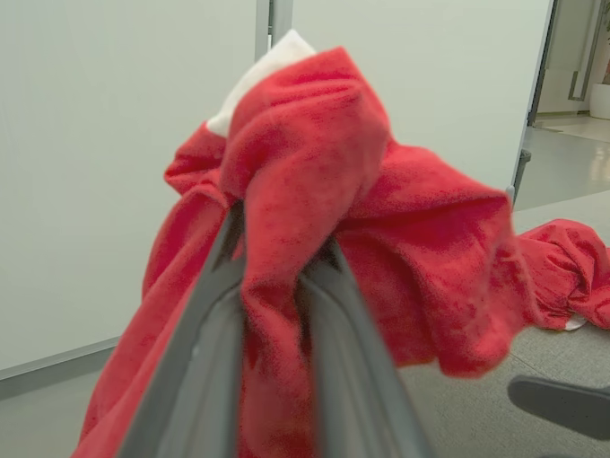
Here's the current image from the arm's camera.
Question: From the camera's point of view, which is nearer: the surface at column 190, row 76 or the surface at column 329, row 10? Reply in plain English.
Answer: Looking at the surface at column 190, row 76 and the surface at column 329, row 10, the camera sits closer to the surface at column 190, row 76.

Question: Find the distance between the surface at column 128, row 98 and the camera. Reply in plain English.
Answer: From where the picture was taken, the surface at column 128, row 98 is about 70.7 cm away.

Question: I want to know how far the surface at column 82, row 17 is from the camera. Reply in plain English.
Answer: From where the picture was taken, the surface at column 82, row 17 is about 61.6 cm away.

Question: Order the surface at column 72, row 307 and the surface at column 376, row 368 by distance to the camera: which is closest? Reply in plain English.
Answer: When the surface at column 72, row 307 and the surface at column 376, row 368 are compared by distance to the camera, the closer is the surface at column 376, row 368.

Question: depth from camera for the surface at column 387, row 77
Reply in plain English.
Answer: From where the picture was taken, the surface at column 387, row 77 is about 104.3 cm away.

